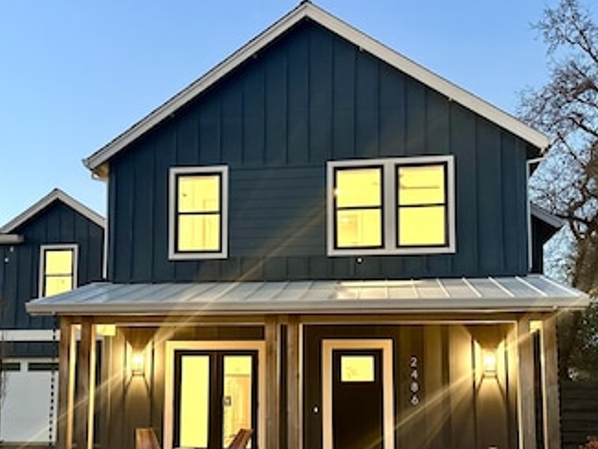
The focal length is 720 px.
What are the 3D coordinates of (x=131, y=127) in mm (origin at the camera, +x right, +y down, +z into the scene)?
(-2763, -1576, 11784)

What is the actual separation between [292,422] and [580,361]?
50.6 feet

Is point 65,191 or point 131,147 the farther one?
point 65,191

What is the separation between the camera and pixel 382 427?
1130 cm

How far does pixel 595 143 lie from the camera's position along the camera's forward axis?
22857 mm

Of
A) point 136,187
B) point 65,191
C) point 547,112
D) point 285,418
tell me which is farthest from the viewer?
point 547,112

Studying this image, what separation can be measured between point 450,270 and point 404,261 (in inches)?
27.3

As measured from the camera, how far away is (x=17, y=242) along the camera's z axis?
55.5 feet

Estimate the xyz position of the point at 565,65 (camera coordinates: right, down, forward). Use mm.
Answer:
(8306, -4920, 23749)

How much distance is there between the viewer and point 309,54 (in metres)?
12.0

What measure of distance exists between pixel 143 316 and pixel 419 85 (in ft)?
18.2

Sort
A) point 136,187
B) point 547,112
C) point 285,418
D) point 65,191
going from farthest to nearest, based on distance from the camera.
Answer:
1. point 547,112
2. point 65,191
3. point 136,187
4. point 285,418

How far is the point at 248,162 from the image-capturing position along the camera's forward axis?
462 inches

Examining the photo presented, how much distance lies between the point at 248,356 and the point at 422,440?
311 centimetres

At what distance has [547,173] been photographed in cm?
2322

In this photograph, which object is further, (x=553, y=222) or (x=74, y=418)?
(x=553, y=222)

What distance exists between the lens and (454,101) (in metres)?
11.5

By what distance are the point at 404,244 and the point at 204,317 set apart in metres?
3.27

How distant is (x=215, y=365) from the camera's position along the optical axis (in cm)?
1182

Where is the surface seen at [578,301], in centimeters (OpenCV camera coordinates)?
(339, 96, 894)

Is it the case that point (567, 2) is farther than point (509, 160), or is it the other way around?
point (567, 2)

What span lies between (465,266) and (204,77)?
512 centimetres

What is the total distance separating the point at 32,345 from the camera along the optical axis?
16346 mm
